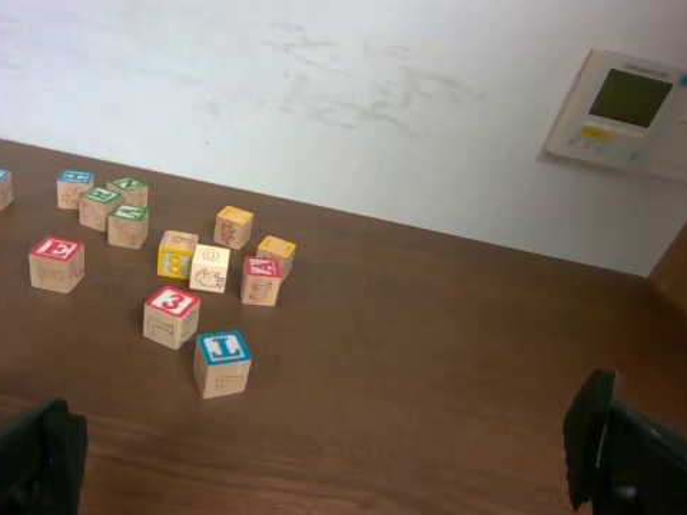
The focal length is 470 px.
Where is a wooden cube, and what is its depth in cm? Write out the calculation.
Pixel: (56, 256)
Opposite edges: (56, 238), (56, 291)
Apparent span = 291 - 238 = 53 px
Actual span ≈ 4.2 cm
Distance = focal length · actual span / apparent span = 470 · 4.2 / 53 = 37.2 cm
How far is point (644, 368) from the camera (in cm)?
46.7
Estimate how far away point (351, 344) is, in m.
0.39
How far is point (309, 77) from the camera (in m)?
0.55
